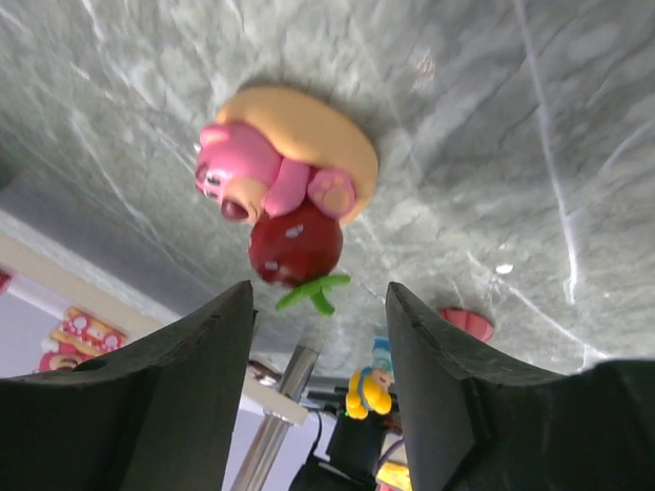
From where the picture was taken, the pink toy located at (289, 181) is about 5.0 in away.
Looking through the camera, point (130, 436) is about 2.5 in away.
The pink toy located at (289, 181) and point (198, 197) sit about 4.6 in from each other.
